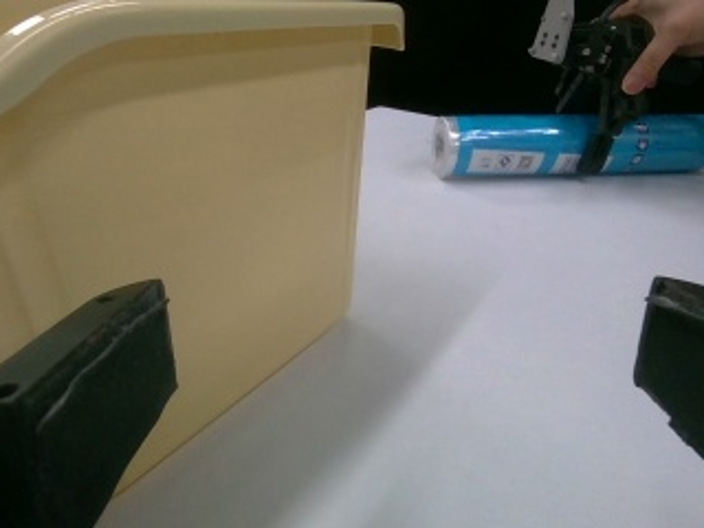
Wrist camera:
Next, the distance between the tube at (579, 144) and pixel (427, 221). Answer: 7.5 inches
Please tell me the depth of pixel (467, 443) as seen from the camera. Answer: 7.6 inches
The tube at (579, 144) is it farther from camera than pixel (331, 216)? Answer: yes
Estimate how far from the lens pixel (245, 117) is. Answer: 6.3 inches
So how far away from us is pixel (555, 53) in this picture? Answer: 17.4 inches
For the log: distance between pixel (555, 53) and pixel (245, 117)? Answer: 15.3 inches
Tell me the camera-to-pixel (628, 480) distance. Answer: 7.0 inches
